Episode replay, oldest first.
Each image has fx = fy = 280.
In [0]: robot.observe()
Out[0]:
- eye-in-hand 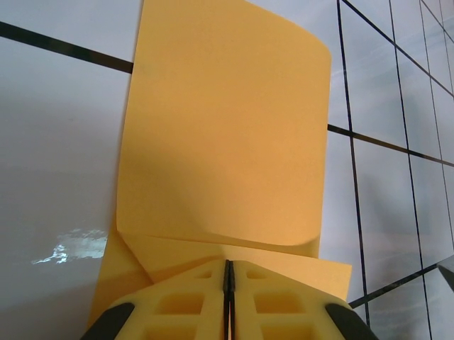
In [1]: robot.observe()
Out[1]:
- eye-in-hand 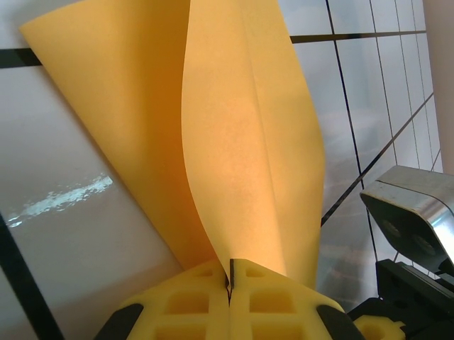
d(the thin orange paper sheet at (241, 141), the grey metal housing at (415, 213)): 3 in
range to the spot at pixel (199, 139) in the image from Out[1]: 3 in
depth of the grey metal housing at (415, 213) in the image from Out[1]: 4 in
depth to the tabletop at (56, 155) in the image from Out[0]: 3 in
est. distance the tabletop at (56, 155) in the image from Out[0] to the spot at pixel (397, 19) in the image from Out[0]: 13 in
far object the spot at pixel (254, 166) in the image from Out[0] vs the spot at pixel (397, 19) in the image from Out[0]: the spot at pixel (397, 19) in the image from Out[0]
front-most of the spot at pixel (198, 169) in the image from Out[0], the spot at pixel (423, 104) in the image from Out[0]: the spot at pixel (198, 169) in the image from Out[0]
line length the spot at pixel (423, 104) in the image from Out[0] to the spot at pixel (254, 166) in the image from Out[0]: 10 in
